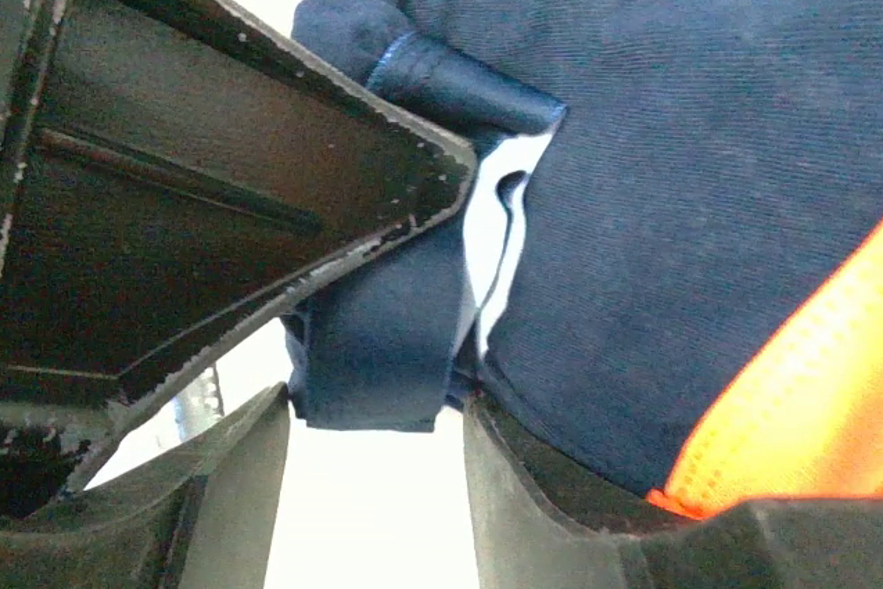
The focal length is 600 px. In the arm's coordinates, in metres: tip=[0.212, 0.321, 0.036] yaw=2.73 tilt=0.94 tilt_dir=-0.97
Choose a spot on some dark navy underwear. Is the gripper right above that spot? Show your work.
Dark navy underwear: pixel (685, 205)
Where the gripper would land: (373, 401)
Error right in the image: about 0.063 m
Error up in the image: about 0.059 m
Image right, in the arm's axes = (cos(yaw), sin(yaw)) = (cos(2.73), sin(2.73)) = (-0.916, 0.400)
Image up, in the arm's axes = (-sin(yaw), cos(yaw)) = (-0.400, -0.916)
Move = error right * image right + error up * image up = 0.063 * (-0.916, 0.400) + 0.059 * (-0.400, -0.916) = (-0.081, -0.029) m
Goal = tip + move = (0.212, 0.321) + (-0.081, -0.029) = (0.131, 0.292) m
Distance to move = sqrt((-0.081)^2 + (-0.029)^2) = 0.086 m
Lined up (within 0.02 m)? 0.086 >= 0.02, so no
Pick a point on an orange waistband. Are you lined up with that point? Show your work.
Orange waistband: pixel (865, 356)
Where the gripper would land: (373, 401)
Error right in the image: about 0.089 m
Error up in the image: about 0.046 m
Image right, in the arm's axes = (cos(yaw), sin(yaw)) = (cos(2.73), sin(2.73)) = (-0.916, 0.400)
Image up, in the arm's axes = (-sin(yaw), cos(yaw)) = (-0.400, -0.916)
Move = error right * image right + error up * image up = 0.089 * (-0.916, 0.400) + 0.046 * (-0.400, -0.916) = (-0.100, -0.007) m
Goal = tip + move = (0.212, 0.321) + (-0.100, -0.007) = (0.112, 0.314) m
Distance to move = sqrt((-0.100)^2 + (-0.007)^2) = 0.100 m
Lined up (within 0.02 m)? 0.100 >= 0.02, so no
